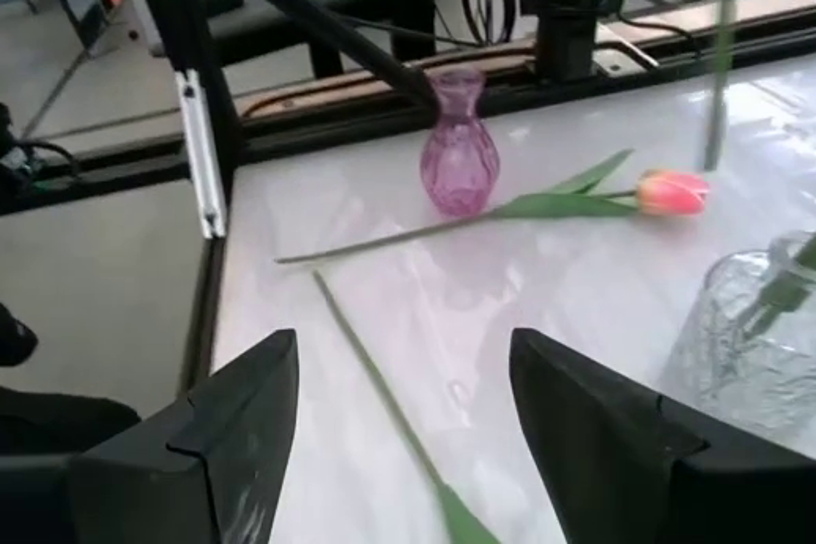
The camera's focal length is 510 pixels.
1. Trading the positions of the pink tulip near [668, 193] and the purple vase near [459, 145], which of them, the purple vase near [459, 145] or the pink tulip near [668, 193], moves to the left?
the pink tulip
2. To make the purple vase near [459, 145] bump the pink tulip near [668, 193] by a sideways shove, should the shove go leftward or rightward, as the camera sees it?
rightward
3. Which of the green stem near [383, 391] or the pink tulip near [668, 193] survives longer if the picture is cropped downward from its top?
the green stem
